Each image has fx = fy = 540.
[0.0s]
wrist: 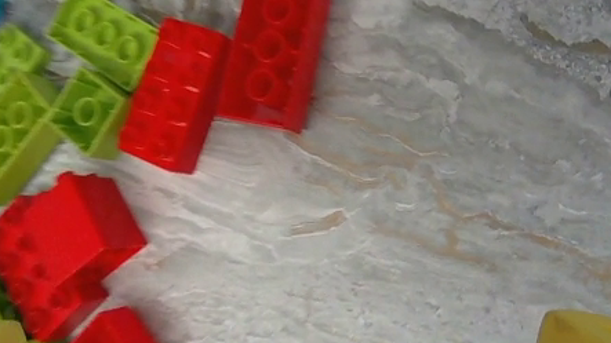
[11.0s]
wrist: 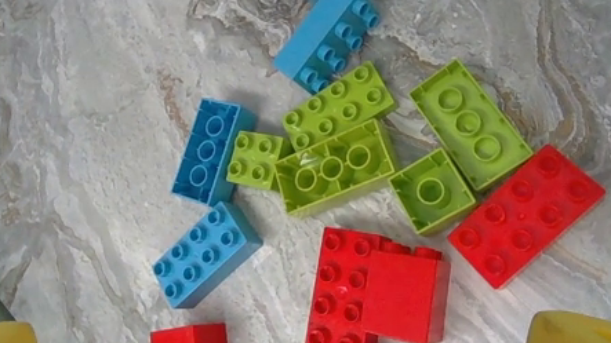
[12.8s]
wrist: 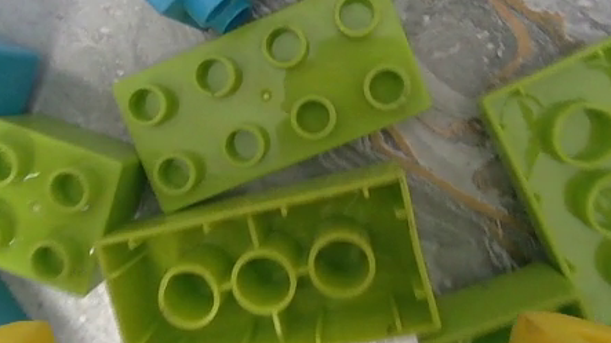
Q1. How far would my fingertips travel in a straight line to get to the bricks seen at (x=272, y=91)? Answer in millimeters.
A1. approximately 51 mm

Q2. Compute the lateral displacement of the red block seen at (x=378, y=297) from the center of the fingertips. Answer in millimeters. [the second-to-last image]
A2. 47 mm right

